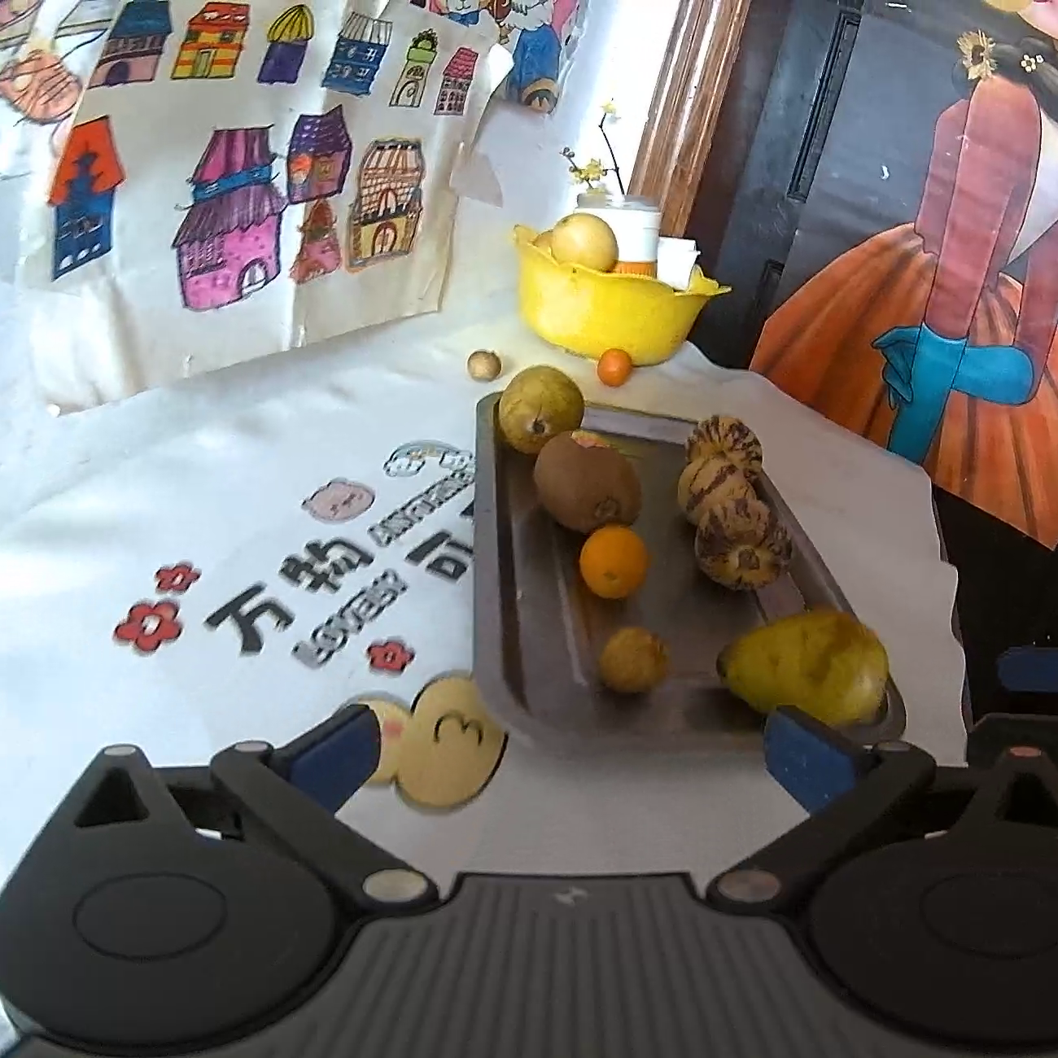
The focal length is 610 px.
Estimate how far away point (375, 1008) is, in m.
0.040
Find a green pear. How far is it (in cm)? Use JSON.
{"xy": [540, 408], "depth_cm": 35.0}
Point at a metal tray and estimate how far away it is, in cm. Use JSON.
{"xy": [535, 644], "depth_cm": 25.5}
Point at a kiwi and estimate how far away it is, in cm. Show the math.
Position in the image: (588, 481)
Edge pixels: (536, 492), (636, 470)
Size in the image = √((636 - 536)² + (492 - 470)²) = 102 px
Physical size ≈ 5.3 cm
Distance = focal length × physical size / size in the image = 610 × 5.3 / 102 = 31.7 cm
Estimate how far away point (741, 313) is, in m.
0.814
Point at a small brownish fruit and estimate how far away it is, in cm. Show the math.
Position in the image: (634, 660)
Edge pixels: (598, 661), (669, 661)
Size in the image = 669 - 598 = 71 px
Physical size ≈ 2.8 cm
Distance = focal length × physical size / size in the image = 610 × 2.8 / 71 = 24.1 cm
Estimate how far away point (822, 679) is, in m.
0.222
